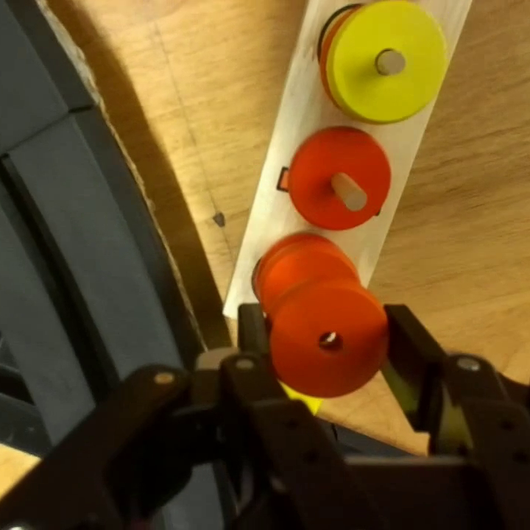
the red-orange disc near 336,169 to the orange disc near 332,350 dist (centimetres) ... 7
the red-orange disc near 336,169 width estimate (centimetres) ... 4
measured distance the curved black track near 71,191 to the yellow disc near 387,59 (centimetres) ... 11
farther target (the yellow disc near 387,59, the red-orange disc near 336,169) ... red-orange disc
